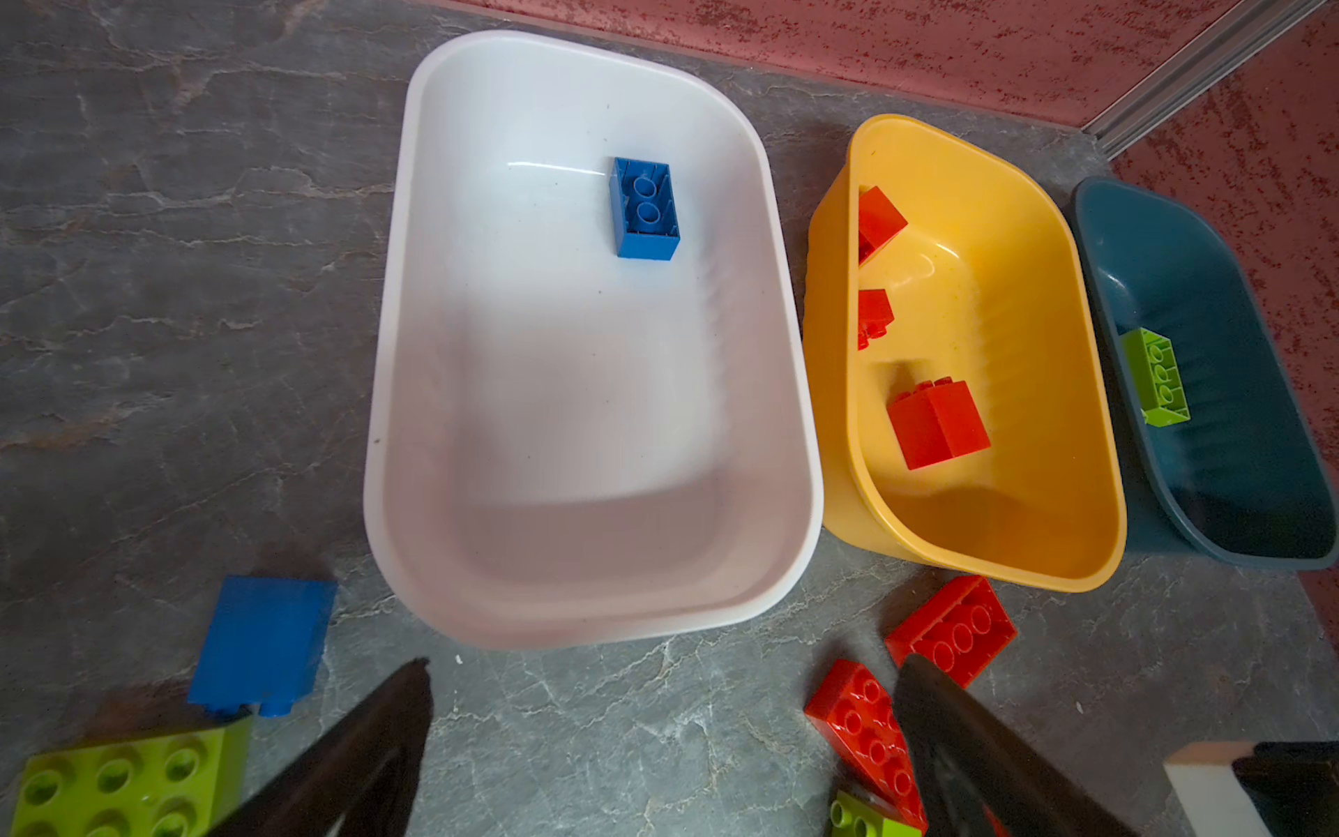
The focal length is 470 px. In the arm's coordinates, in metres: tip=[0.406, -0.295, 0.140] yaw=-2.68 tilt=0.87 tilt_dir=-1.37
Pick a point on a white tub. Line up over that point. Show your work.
White tub: at (593, 489)
Where the gripper would land: (578, 644)
Error right in the image ≈ 0.003 m
Error up in the image ≈ 0.064 m
Image right, in the arm's axes = (cos(yaw), sin(yaw)) = (cos(-2.68), sin(-2.68)) = (-0.895, -0.445)
Image up, in the arm's axes = (-sin(yaw), cos(yaw)) = (0.445, -0.895)
Move = error right · image right + error up · image up = 0.003 · (-0.895, -0.445) + 0.064 · (0.445, -0.895) = (0.026, -0.059) m
New position = tip + move = (0.406, -0.295) + (0.026, -0.059) = (0.432, -0.354) m
Length of the move = √(0.026² + (-0.059)²) = 0.064 m
Lined up to begin with (within 0.02 m)? 0.064 ≥ 0.02, so no
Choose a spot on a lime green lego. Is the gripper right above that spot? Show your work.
Lime green lego: at (150, 786)
Where the gripper would land: (578, 644)
Error right in the image ≈ -0.131 m
Error up in the image ≈ -0.032 m
Image right, in the arm's axes = (cos(yaw), sin(yaw)) = (cos(-2.68), sin(-2.68)) = (-0.895, -0.445)
Image up, in the arm's axes = (-sin(yaw), cos(yaw)) = (0.445, -0.895)
Move = error right · image right + error up · image up = -0.131 · (-0.895, -0.445) + (-0.032) · (0.445, -0.895) = (0.103, 0.087) m
New position = tip + move = (0.406, -0.295) + (0.103, 0.087) = (0.509, -0.208) m
Length of the move = √(0.103² + 0.087²) = 0.135 m
Lined up (within 0.02 m)? 0.135 ≥ 0.02, so no
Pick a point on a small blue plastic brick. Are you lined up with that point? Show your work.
Small blue plastic brick: at (272, 614)
Where the gripper would land: (578, 644)
Error right in the image ≈ -0.112 m
Error up in the image ≈ 0.013 m
Image right, in the arm's axes = (cos(yaw), sin(yaw)) = (cos(-2.68), sin(-2.68)) = (-0.895, -0.445)
Image up, in the arm's axes = (-sin(yaw), cos(yaw)) = (0.445, -0.895)
Move = error right · image right + error up · image up = -0.112 · (-0.895, -0.445) + 0.013 · (0.445, -0.895) = (0.106, 0.038) m
New position = tip + move = (0.406, -0.295) + (0.106, 0.038) = (0.512, -0.257) m
Length of the move = √(0.106² + 0.038²) = 0.113 m
Lined up (within 0.02 m)? 0.113 ≥ 0.02, so no
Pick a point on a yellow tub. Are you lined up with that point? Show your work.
Yellow tub: at (1015, 513)
Where the gripper would land: (578, 644)
Error right in the image ≈ 0.252 m
Error up in the image ≈ 0.060 m
Image right, in the arm's axes = (cos(yaw), sin(yaw)) = (cos(-2.68), sin(-2.68)) = (-0.895, -0.445)
Image up, in the arm's axes = (-sin(yaw), cos(yaw)) = (0.445, -0.895)
Move = error right · image right + error up · image up = 0.252 · (-0.895, -0.445) + 0.060 · (0.445, -0.895) = (-0.199, -0.166) m
New position = tip + move = (0.406, -0.295) + (-0.199, -0.166) = (0.207, -0.461) m
Length of the move = √((-0.199)² + (-0.166)²) = 0.259 m
Lined up (within 0.02 m)? 0.259 ≥ 0.02, so no
